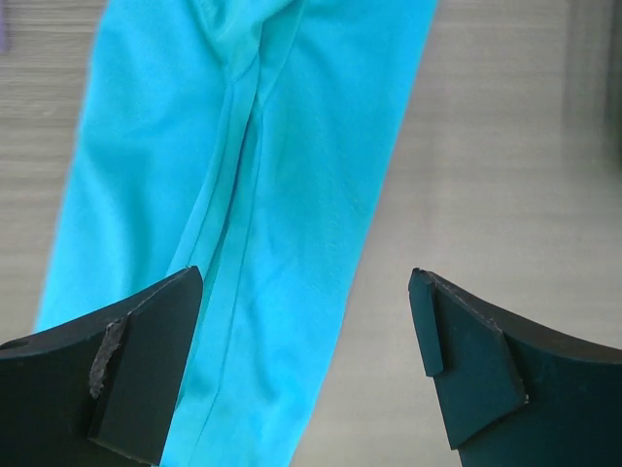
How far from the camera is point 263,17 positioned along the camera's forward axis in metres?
0.238

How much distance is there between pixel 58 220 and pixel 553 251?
359mm

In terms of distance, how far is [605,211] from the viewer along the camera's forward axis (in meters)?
0.277

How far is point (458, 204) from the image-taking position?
0.273 m

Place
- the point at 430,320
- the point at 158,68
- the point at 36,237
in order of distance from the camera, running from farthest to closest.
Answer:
the point at 36,237 → the point at 158,68 → the point at 430,320

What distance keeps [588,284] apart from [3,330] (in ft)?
1.432

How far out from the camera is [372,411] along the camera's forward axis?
29.3 centimetres

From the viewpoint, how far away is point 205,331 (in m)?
0.270

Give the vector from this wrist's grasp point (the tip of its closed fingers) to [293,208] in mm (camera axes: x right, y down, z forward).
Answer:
(-11, -35, 114)

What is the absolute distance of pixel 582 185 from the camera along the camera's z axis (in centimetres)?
27.4

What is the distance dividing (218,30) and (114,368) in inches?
8.72

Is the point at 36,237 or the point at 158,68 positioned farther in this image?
the point at 36,237

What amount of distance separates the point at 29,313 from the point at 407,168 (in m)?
0.293

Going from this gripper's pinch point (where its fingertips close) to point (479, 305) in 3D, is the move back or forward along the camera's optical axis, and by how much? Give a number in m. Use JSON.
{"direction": "back", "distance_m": 0.047}

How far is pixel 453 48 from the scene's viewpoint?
0.845ft

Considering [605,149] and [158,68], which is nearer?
[158,68]

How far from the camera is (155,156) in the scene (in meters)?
0.251

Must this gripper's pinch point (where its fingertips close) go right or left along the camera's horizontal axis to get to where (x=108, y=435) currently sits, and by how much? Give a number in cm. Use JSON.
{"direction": "left", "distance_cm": 4.2}

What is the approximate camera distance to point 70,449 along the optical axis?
7.4 centimetres

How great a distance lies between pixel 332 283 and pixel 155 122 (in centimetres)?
16.2

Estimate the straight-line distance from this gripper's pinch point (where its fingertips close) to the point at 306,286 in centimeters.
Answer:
12.5

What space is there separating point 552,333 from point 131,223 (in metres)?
0.249

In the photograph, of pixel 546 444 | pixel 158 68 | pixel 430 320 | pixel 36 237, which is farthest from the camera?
pixel 36 237

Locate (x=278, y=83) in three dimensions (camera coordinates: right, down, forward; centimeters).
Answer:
(-2.3, -9.9, 25.2)

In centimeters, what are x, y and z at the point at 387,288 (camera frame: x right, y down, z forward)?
(5.5, 4.1, 28.0)

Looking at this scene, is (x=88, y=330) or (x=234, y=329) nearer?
(x=88, y=330)

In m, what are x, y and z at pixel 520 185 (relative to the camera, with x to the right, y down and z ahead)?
(0.150, -0.034, 0.272)
